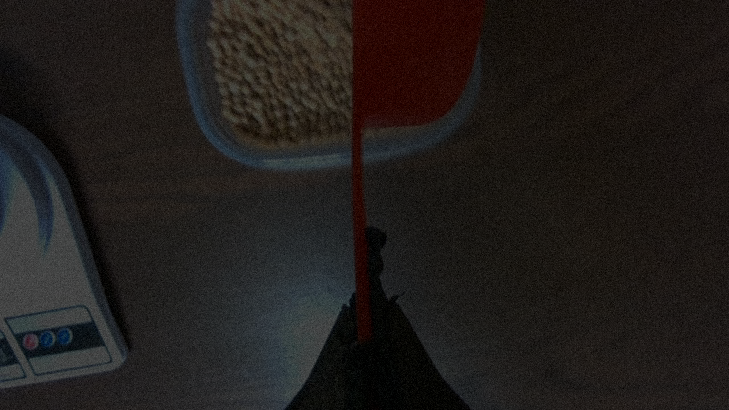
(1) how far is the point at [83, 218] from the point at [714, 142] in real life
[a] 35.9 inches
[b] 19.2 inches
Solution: b
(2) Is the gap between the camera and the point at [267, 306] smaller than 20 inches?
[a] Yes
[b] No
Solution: a
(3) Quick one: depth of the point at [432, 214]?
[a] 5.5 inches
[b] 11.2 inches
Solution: b
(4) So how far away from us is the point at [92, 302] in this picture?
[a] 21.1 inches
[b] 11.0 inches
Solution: b
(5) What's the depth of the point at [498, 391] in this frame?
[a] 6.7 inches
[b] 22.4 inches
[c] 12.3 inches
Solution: c
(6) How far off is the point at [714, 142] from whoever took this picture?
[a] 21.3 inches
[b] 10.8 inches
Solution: b
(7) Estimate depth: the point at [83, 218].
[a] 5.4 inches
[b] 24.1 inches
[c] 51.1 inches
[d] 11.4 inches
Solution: d
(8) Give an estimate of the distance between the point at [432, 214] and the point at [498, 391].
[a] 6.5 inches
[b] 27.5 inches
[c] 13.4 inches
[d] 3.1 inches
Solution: a
